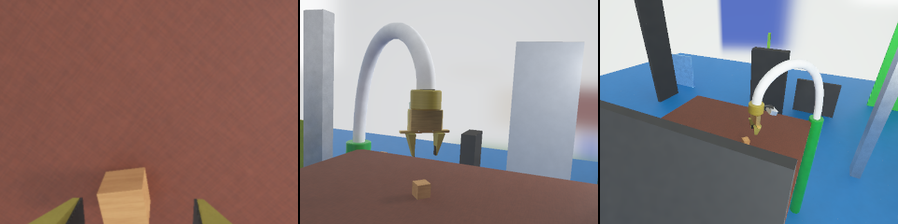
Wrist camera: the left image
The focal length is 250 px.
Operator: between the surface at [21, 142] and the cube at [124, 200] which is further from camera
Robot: The surface at [21, 142]
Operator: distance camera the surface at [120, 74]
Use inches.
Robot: 7.1 in
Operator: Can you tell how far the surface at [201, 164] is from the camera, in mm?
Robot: 196 mm
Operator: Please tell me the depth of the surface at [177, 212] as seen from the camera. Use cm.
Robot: 20.9 cm
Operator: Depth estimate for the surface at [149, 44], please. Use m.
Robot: 0.174 m
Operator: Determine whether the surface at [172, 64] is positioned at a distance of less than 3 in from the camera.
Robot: No
